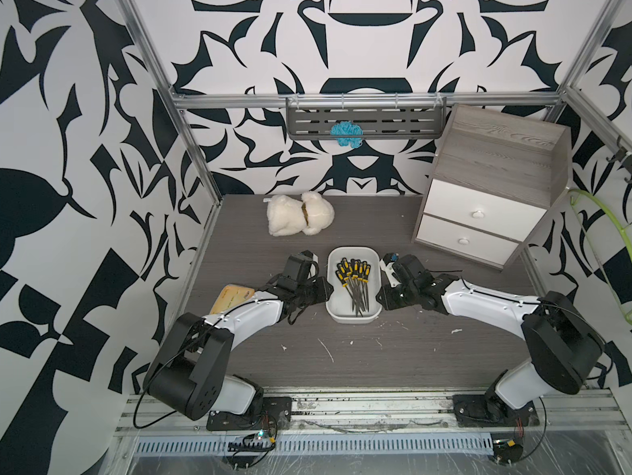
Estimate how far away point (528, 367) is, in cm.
52.9
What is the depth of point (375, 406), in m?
0.767
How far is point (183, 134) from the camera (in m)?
1.002
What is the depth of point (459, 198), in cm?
82.4
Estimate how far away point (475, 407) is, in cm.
75.6
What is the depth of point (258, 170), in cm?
117.3
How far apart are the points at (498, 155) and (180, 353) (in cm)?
91.1
